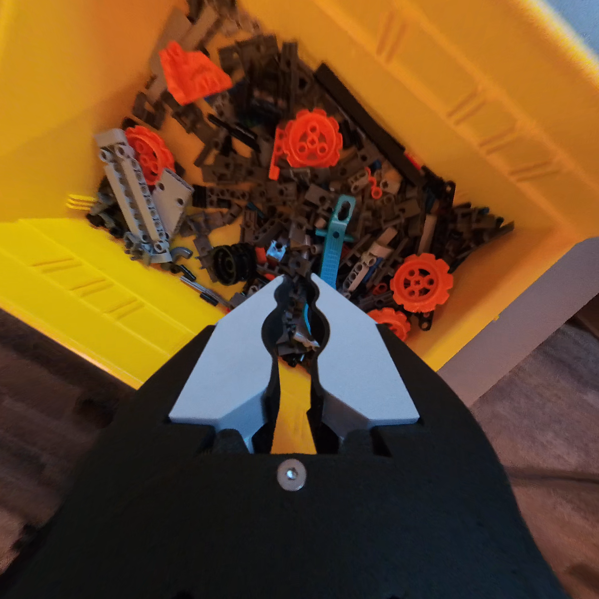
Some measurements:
**Question:** How much is the distance from the point at 545,103 to the black tyre @ 231,264?
**Answer:** Roughly 18.2 cm.

**Question:** How much distance separates the camera from the yellow bin @ 421,81?
**Answer:** The yellow bin @ 421,81 sits about 12.2 cm away.

**Question:** Tell me the distance from the camera to the black tyre @ 231,264.
**Answer:** The camera is 19.3 cm from the black tyre @ 231,264.

**Question:** Which of the point at 422,587 and the light grey beam assembly @ 136,194 is at the front, depth-wise?
**Answer:** The point at 422,587 is closest.

**Question:** Would you say the point at 545,103 is behind the point at 132,182, depth-wise, from the camera's view?
**Answer:** Nope.

